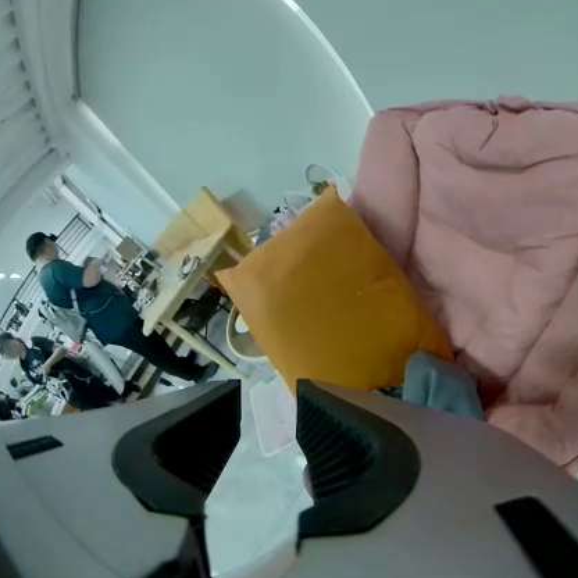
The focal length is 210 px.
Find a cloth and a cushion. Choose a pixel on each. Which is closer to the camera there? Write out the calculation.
Cloth: pixel (443, 388), depth: about 24.0 cm
Cushion: pixel (335, 296), depth: about 40.3 cm
Depths: 24.0 < 40.3
Answer: cloth
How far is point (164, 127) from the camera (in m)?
1.119
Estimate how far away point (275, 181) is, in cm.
115.0
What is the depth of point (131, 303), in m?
1.321
